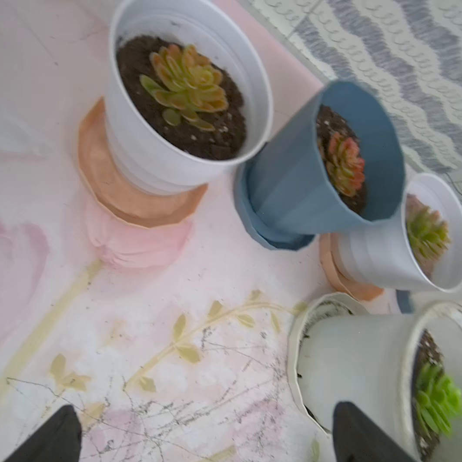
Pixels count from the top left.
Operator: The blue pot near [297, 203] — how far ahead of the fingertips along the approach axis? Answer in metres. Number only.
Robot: 0.22
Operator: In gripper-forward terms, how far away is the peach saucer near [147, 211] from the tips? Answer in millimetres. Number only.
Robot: 227
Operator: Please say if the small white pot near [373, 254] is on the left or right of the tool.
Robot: right
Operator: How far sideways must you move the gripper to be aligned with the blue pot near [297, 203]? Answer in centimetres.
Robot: 9 to the right
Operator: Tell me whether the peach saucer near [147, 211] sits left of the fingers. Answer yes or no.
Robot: yes
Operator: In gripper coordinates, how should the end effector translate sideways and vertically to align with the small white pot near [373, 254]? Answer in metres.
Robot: 0.19 to the right, 0.07 down
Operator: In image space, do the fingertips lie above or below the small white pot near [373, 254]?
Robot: below
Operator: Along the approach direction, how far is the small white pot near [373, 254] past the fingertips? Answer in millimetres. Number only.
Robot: 242
